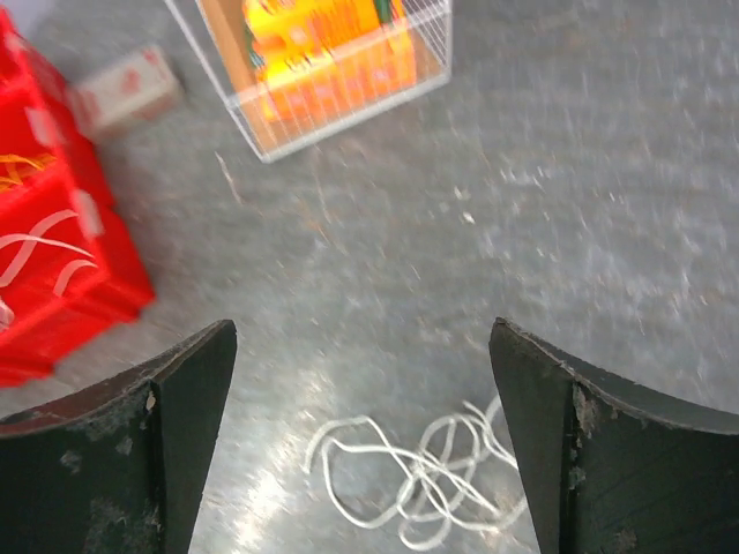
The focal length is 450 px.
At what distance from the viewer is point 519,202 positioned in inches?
14.97

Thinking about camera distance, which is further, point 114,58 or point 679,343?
point 114,58

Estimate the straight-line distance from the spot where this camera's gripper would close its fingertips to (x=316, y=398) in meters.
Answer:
0.221

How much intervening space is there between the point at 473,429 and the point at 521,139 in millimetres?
252

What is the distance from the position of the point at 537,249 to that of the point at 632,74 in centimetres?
19.6

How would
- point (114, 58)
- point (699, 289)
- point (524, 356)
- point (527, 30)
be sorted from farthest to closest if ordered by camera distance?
1. point (114, 58)
2. point (527, 30)
3. point (699, 289)
4. point (524, 356)

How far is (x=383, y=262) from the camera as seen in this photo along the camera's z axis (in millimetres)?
382

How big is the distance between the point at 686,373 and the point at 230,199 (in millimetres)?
400

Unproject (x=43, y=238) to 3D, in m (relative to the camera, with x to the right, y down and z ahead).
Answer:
(-0.285, -0.035, 0.392)

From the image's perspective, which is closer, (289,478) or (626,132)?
(289,478)

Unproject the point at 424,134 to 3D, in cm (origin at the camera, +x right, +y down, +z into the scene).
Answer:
(5.3, -13.3, 41.8)

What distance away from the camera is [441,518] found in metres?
0.312

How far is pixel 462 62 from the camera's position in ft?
1.439

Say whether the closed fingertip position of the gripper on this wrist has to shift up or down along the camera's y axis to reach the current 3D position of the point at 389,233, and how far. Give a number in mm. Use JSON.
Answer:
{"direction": "up", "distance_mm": 56}

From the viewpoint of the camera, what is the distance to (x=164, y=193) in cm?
44.5

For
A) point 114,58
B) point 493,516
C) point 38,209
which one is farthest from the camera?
point 114,58

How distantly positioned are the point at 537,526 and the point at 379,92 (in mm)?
389

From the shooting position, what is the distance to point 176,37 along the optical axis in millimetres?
517

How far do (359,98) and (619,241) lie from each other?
0.257 meters

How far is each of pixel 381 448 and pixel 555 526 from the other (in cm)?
24.5

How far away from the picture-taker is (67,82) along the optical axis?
0.514 m

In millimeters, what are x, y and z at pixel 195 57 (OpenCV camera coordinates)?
(-192, -247, 501)

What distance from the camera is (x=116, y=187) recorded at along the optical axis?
45.7 cm

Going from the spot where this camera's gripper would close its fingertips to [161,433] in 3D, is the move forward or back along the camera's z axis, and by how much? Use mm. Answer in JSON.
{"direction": "back", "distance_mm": 54}

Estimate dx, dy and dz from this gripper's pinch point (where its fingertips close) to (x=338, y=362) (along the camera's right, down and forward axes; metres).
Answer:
(-0.020, 0.050, 0.211)

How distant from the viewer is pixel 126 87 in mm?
464

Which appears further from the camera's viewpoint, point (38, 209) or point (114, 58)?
point (114, 58)
